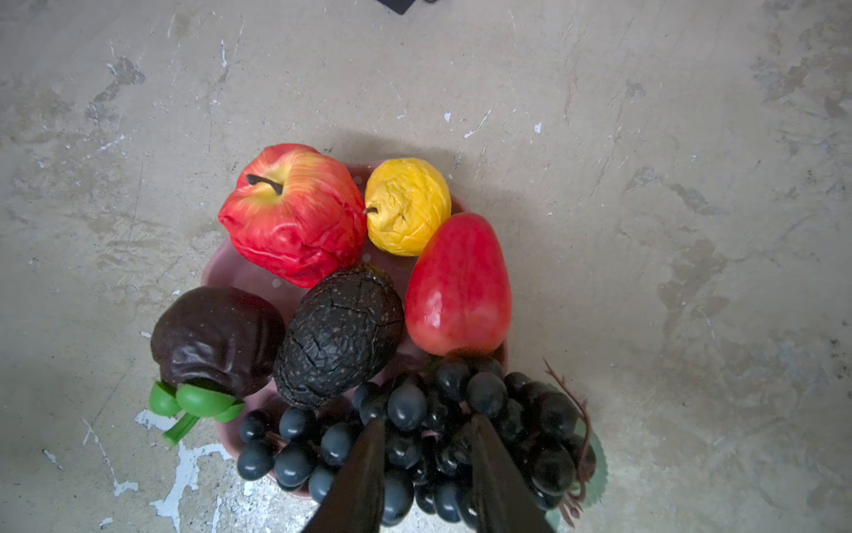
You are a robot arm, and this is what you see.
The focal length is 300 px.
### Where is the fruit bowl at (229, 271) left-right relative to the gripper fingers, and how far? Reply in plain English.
The lateral move that lines the hand up with the fruit bowl is 5.2 in left.

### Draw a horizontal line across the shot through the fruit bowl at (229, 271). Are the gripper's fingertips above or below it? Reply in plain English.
In the shot, the gripper's fingertips are below the fruit bowl at (229, 271).

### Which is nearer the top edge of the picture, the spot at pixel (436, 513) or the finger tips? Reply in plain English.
The finger tips are closer to the top edge than the spot at pixel (436, 513).

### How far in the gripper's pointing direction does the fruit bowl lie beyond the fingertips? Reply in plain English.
Counting only the direction the gripper points, the fruit bowl is ahead of the jaw tips by 4.5 in.

